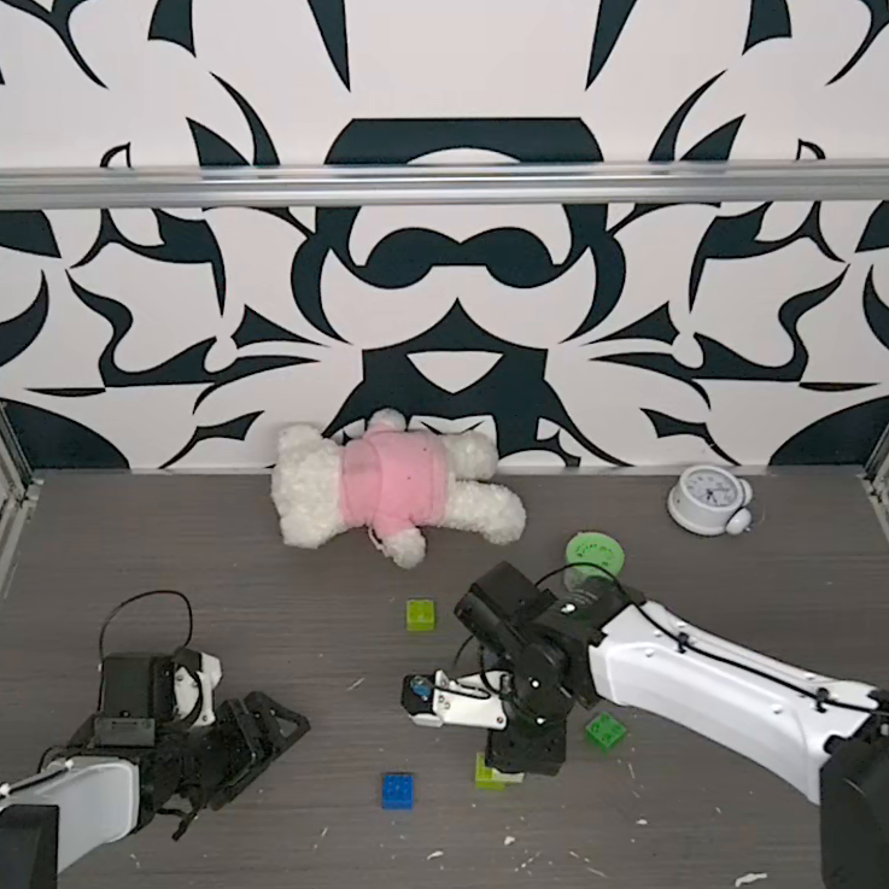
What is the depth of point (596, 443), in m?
1.255
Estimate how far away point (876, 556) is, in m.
1.191
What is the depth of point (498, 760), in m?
0.796
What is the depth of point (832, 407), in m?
1.203
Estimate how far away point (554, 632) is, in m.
0.647
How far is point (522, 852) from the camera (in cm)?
90.6
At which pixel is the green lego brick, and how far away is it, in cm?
(603, 733), 96.8 cm
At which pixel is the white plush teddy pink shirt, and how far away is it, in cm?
(396, 484), 109.6 cm
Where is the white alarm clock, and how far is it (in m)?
(703, 498), 1.159 m
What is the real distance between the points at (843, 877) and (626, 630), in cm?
19.8
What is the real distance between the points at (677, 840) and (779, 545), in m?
0.463
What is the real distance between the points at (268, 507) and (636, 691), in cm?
62.6
